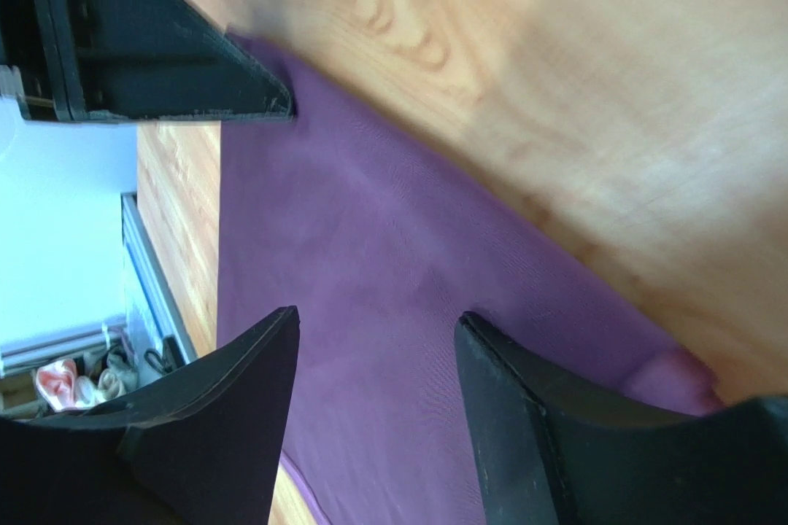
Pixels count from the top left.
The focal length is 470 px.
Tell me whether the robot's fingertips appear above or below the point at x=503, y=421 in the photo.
In the photo, the robot's fingertips are above the point at x=503, y=421.

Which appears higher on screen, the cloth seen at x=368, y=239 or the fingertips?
The cloth seen at x=368, y=239 is higher in the image.

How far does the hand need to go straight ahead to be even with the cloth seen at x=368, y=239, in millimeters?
Still 41 mm.

